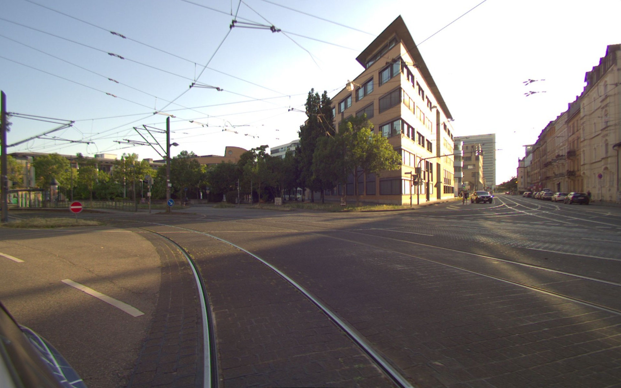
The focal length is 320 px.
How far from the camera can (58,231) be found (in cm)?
1410

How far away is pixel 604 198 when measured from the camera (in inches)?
1651

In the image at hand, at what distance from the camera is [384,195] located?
41608 mm

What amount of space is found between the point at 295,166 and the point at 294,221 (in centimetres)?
3015

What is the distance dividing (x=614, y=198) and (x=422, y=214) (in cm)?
3491

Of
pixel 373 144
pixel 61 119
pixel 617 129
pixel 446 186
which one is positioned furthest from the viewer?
pixel 446 186

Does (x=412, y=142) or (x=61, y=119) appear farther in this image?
(x=412, y=142)

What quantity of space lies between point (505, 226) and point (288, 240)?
905cm

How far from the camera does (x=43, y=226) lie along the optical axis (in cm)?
1700

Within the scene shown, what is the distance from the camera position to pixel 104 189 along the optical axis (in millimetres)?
76815

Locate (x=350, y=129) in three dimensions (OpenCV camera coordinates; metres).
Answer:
(4.25, -5.80, 30.59)

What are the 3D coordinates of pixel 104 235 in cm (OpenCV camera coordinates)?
(-756, 155, 1213)

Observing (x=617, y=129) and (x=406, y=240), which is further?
(x=617, y=129)

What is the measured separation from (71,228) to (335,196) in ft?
153

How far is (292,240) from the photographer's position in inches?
388

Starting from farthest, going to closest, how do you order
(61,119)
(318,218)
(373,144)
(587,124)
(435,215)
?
(587,124)
(373,144)
(61,119)
(435,215)
(318,218)

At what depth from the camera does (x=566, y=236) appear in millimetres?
10015

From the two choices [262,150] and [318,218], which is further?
[262,150]

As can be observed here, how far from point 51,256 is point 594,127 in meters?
61.8

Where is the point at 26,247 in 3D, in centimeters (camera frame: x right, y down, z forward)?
(-837, 159, 968)

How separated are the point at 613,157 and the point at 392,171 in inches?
1012

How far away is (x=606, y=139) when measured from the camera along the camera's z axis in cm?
3998

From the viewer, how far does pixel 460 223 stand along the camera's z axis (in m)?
14.3
